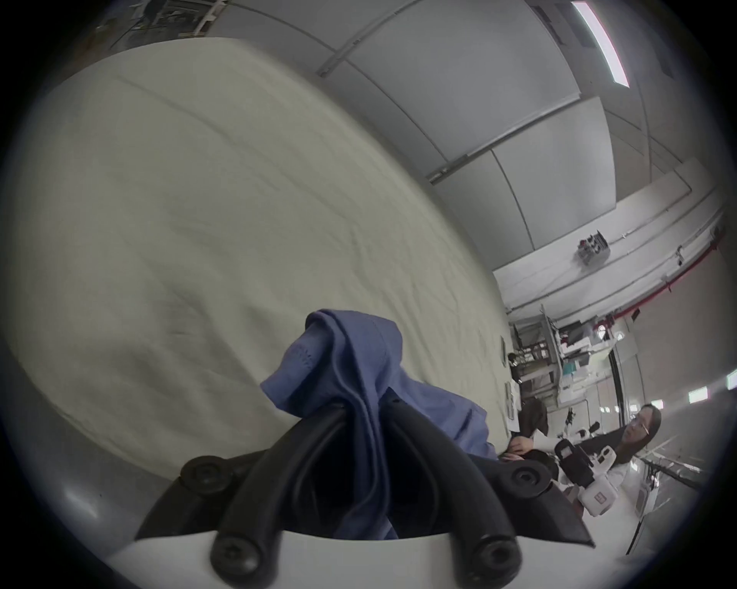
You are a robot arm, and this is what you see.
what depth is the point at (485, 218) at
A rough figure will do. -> Around 60 inches
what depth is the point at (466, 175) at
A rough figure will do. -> Around 50 inches
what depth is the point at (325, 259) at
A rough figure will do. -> Around 10 inches
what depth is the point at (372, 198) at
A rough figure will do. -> Around 16 inches
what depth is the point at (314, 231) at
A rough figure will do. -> Around 10 inches
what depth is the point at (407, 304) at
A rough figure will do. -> Around 14 inches
